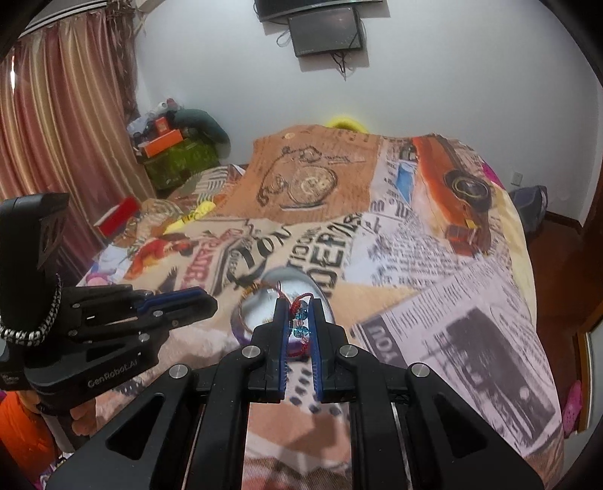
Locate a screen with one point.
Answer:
(325,32)

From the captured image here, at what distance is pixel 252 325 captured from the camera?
215 mm

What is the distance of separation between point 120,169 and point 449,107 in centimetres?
231.5

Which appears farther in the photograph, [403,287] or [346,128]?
[346,128]

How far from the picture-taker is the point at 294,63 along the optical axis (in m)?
1.085

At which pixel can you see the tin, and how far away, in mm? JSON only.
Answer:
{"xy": [245, 314], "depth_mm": 222}

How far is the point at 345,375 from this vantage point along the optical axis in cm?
6.9

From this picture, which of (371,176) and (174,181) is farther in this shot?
(174,181)

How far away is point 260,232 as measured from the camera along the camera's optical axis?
497mm

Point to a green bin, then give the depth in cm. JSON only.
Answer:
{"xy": [176, 158], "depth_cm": 137.1}

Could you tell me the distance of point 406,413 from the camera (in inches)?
2.17

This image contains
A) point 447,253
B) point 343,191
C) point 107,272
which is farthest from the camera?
point 107,272

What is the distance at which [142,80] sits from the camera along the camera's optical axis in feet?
4.601

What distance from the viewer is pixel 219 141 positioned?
160.7cm

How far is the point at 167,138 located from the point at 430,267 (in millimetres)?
1628

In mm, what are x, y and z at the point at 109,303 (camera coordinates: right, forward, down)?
(-135, 127, 40)

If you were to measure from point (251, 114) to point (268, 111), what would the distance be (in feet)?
0.437

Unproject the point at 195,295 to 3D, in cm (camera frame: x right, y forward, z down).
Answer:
(-7.0, 15.3, 3.3)

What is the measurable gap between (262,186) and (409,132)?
1070mm

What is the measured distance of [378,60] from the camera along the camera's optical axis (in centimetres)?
90.7
